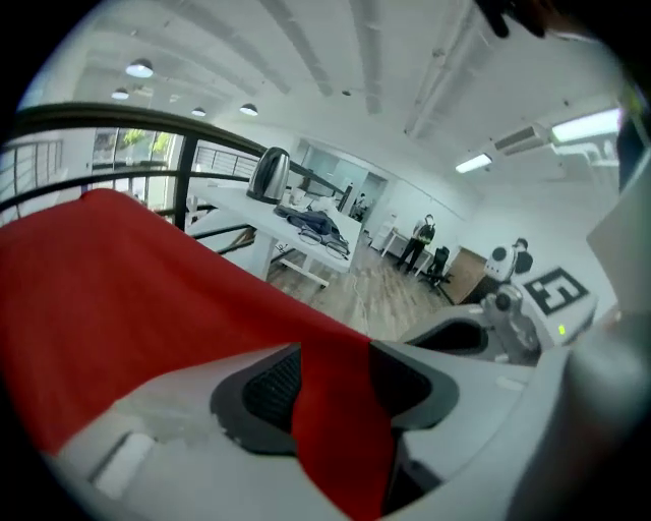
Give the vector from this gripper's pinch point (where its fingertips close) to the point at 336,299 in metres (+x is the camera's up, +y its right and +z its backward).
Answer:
(-0.320, 0.042, -1.528)

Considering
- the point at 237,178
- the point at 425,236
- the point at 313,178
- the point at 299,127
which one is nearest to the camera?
the point at 237,178

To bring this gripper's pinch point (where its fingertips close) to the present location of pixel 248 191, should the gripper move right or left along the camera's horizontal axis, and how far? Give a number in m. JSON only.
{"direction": "left", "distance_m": 0.345}

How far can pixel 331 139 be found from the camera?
393.3 cm

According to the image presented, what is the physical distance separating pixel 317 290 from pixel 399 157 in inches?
175.15

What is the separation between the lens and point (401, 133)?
3.339 m

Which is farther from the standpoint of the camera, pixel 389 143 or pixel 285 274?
pixel 389 143

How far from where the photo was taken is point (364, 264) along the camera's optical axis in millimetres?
2945

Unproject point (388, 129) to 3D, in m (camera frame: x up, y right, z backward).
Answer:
(3.858, 1.602, -3.390)

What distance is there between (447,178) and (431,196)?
0.735m

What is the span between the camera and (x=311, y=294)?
1521 millimetres

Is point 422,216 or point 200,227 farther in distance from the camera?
point 422,216

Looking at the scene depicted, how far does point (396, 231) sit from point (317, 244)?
13.815 feet

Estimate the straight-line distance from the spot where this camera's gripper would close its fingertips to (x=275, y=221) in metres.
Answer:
0.410

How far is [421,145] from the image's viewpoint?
3302 millimetres

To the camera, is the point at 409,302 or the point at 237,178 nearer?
the point at 237,178

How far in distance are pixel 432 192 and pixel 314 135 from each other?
3972 mm

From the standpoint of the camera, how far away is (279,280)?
1462 mm

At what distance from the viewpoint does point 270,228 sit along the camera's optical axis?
1.243 ft

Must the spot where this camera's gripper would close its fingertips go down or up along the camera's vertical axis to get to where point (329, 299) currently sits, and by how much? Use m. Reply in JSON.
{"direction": "down", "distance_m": 0.307}

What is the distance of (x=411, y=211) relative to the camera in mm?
4092

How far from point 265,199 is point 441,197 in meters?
4.967

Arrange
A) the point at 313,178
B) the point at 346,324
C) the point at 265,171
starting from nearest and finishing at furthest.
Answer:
the point at 265,171
the point at 346,324
the point at 313,178

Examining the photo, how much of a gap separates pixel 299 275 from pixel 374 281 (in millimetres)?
1332

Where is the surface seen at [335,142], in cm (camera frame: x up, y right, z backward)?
(371.3, 10.8, -394.7)

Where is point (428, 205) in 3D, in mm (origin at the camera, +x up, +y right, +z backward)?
(1764, 2837, -3902)

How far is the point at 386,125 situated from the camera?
11.003 feet
